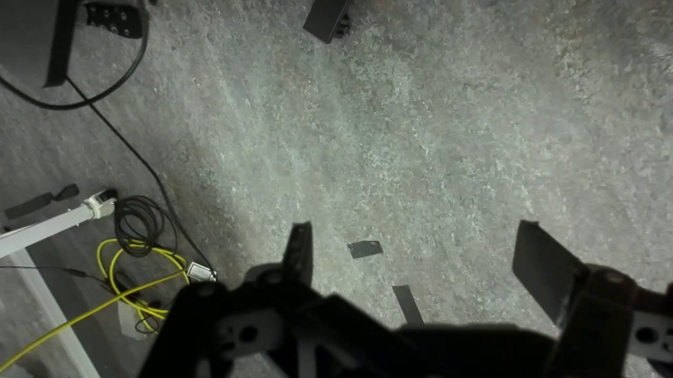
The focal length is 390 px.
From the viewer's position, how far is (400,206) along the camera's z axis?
3.342 ft

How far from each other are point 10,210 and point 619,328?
2.19 metres

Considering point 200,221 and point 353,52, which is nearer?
point 353,52

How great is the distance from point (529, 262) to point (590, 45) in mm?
791

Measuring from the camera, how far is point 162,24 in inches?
43.41

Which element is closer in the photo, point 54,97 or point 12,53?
point 12,53

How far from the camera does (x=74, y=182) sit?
1.50 m

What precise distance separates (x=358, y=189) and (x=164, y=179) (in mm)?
704

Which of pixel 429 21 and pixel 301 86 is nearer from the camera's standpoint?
pixel 429 21

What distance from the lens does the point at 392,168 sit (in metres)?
0.99

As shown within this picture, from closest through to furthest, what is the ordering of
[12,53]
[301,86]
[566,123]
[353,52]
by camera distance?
[12,53]
[566,123]
[353,52]
[301,86]

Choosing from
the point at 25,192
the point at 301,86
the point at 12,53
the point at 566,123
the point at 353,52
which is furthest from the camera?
the point at 25,192

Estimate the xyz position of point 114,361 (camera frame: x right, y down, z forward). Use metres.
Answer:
(-1.073, 0.821, 1.852)

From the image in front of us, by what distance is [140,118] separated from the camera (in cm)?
125.9

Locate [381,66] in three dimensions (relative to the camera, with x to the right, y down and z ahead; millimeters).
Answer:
(102, -294, 910)

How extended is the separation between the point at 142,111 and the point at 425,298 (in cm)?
105.4

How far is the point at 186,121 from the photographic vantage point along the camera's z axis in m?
1.19

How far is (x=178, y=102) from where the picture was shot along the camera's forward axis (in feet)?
3.87

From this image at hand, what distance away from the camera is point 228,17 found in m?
1.02

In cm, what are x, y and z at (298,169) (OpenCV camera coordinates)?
(-11.4, -6.0, 110.0)

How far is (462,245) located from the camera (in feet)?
3.25

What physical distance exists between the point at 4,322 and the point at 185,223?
1468 millimetres

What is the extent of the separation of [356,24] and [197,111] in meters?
0.56
